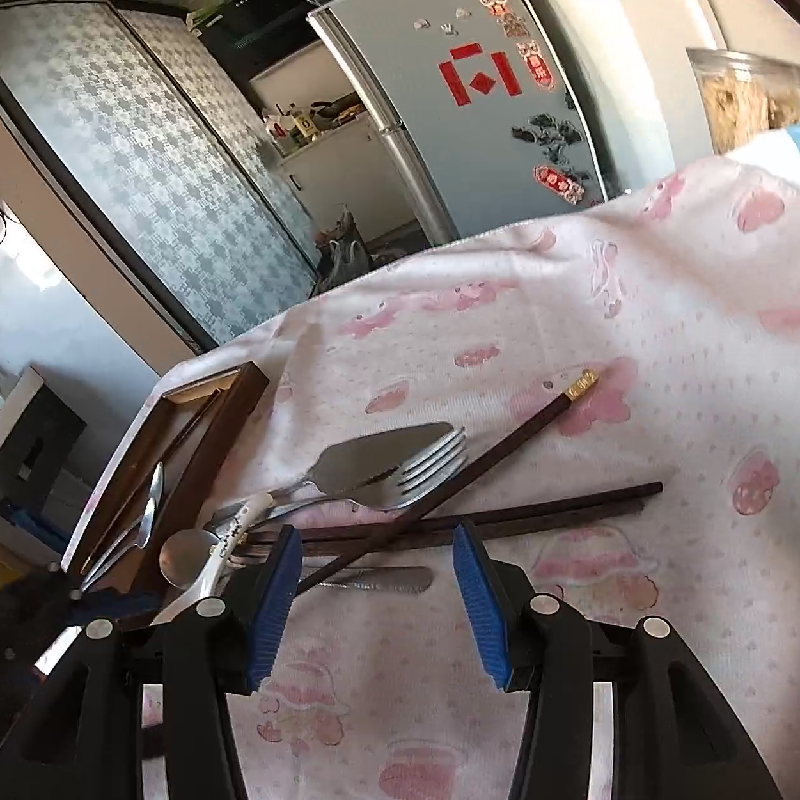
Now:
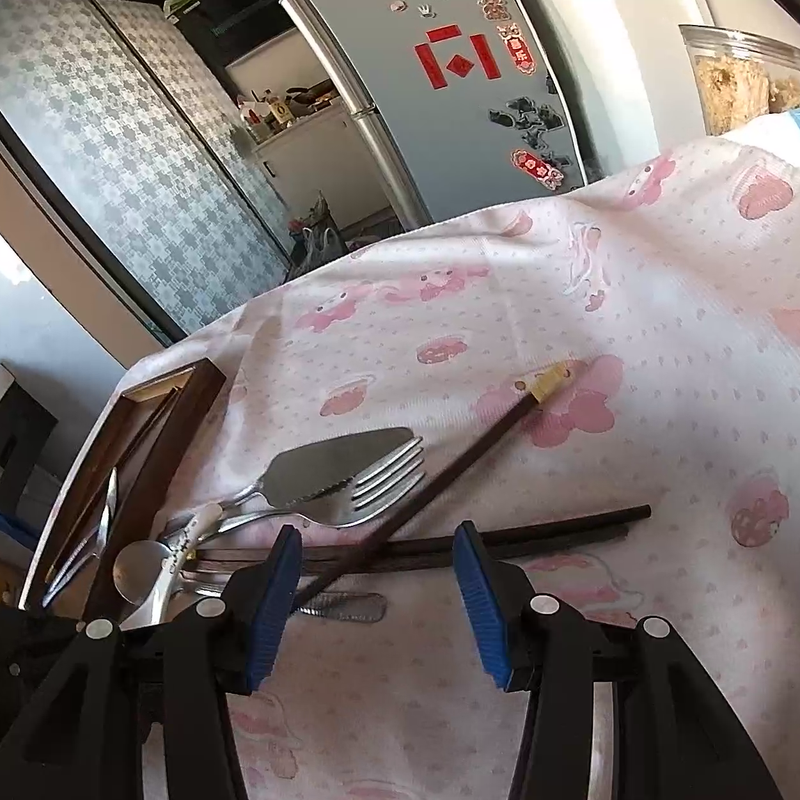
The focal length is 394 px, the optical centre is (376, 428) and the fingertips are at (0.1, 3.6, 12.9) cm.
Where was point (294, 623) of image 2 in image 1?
[344, 597]
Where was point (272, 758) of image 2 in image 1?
[318, 726]
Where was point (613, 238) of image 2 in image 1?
[629, 253]
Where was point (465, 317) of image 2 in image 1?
[498, 325]
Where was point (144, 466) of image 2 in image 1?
[192, 460]
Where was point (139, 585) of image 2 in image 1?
[185, 570]
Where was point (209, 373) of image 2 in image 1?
[254, 375]
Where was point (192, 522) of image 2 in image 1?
[243, 510]
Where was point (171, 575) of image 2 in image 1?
[221, 559]
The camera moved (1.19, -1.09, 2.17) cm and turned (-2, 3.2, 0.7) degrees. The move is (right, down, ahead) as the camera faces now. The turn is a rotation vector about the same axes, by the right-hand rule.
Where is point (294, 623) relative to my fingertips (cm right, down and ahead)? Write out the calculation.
Same point in image 1: (344, 597)
Lens distortion: too large to triangulate
Estimated depth ≈ 15.5 cm
Right of the camera ≈ -3.6 cm
Down from the camera ≈ 8.6 cm
From the fingertips = (right, down, depth) − fingertips = (-3.6, 8.6, 15.5) − (0.1, 3.6, 12.9) = (-3.7, 5.0, 2.6) cm
Between the fingers? no
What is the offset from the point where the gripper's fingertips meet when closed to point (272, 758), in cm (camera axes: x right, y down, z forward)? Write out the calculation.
Same point in image 1: (318, 726)
Lens distortion: too large to triangulate
Estimated depth ≈ 11.6 cm
Right of the camera ≈ -4.4 cm
Down from the camera ≈ 13.7 cm
From the fingertips = (right, down, depth) − fingertips = (-4.4, 13.7, 11.6) − (0.1, 3.6, 12.9) = (-4.5, 10.1, -1.3) cm
Between the fingers? no
